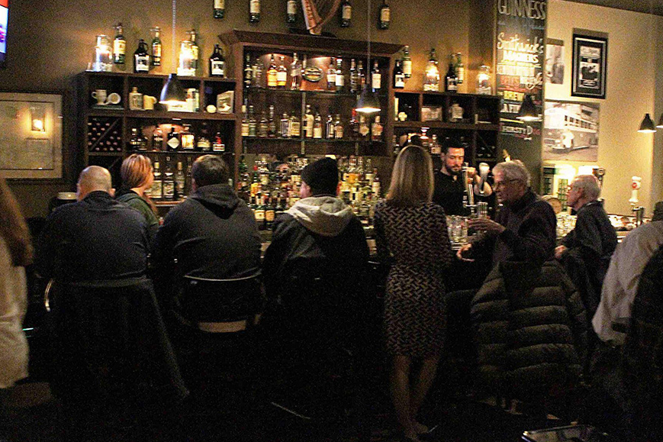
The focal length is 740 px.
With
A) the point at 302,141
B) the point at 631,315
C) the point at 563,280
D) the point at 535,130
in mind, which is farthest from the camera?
the point at 535,130

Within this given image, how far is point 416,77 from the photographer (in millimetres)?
8223

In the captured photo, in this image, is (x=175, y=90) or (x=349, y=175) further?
(x=349, y=175)

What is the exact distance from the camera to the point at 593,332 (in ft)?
14.2

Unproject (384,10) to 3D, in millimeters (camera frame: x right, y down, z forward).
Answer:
(559, -2236, 7795)

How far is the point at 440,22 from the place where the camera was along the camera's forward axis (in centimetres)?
830

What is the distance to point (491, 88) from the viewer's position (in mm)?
8323

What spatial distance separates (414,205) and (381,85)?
4.10 m

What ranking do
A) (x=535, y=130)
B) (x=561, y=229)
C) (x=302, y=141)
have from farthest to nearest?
(x=535, y=130), (x=302, y=141), (x=561, y=229)

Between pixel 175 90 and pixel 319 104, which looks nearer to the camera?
pixel 175 90

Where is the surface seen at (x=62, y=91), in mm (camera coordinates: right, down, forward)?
(-2377, -1148, 6514)

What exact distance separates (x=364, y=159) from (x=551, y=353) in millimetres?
4535

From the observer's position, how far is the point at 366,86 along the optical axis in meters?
6.34

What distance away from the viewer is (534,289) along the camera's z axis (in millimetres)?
3411

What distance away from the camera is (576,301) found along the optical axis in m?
3.51

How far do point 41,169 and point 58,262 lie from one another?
3.32 m

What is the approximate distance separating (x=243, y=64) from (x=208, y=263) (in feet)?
12.2

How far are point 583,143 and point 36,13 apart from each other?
659 cm

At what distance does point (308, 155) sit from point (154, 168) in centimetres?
156

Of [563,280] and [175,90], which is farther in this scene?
[175,90]

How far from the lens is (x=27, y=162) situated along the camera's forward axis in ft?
21.0

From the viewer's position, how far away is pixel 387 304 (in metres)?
3.83

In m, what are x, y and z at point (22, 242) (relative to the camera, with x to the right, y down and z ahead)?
(-1.17, 0.08, 2.80)
